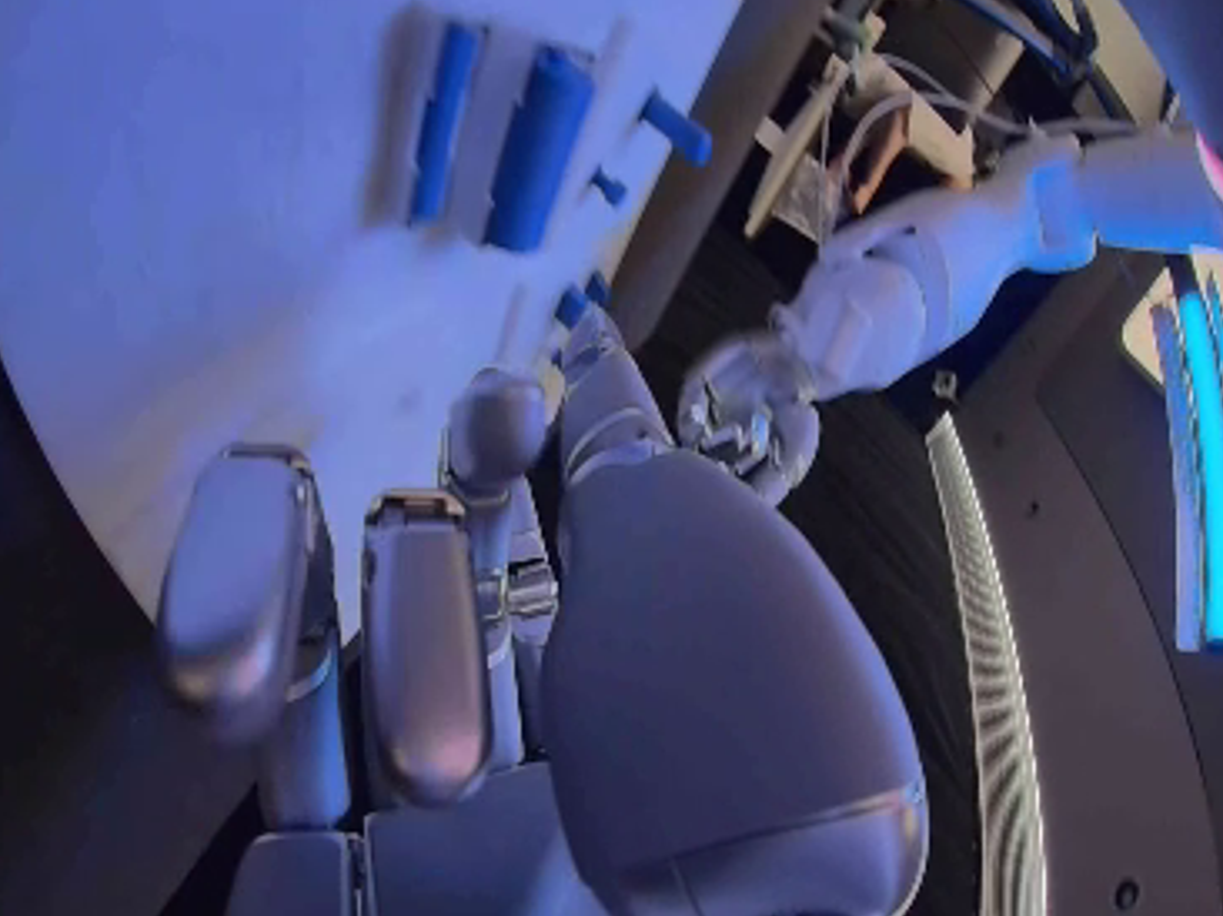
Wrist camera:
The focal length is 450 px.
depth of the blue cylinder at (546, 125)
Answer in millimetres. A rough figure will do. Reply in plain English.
Roughly 131 millimetres.
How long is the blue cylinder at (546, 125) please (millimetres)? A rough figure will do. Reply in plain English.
60 millimetres, roughly.
